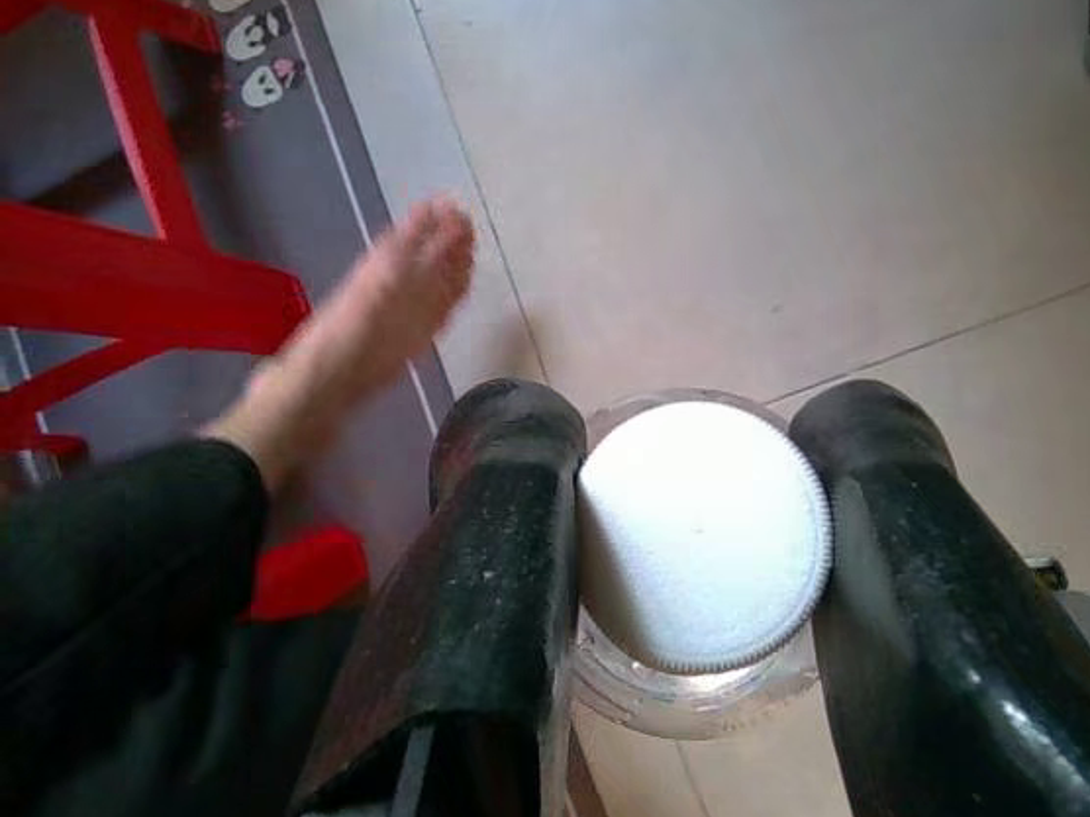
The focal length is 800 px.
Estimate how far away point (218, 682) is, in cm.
36.3
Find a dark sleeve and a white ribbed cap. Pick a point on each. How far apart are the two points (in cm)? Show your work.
Dark sleeve: pixel (128, 557), depth ≈ 34.6 cm
White ribbed cap: pixel (702, 508), depth ≈ 8.1 cm
Gap in the image plane ≈ 23.7 cm
Depth gap = 34.6 - 8.1 = 26.5 cm
Total distance = √(gap in the image plane² + depth gap²) = √(23.7² + 26.5²) = 35.6 cm
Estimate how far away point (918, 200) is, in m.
0.61
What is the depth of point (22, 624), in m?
0.30
